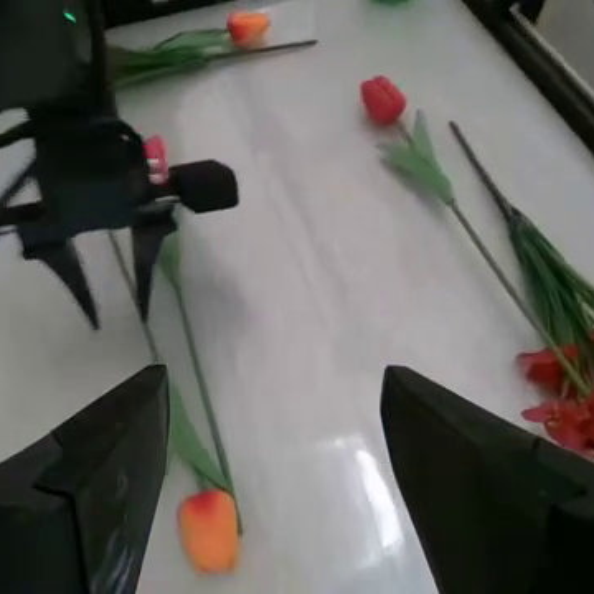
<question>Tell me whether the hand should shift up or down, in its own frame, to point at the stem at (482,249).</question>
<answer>Down</answer>
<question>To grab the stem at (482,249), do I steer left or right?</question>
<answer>Right</answer>
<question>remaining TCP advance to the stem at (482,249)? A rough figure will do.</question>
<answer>About 30 centimetres</answer>
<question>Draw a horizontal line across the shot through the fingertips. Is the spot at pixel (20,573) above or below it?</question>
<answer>Below</answer>
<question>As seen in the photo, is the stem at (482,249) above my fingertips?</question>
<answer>Yes</answer>
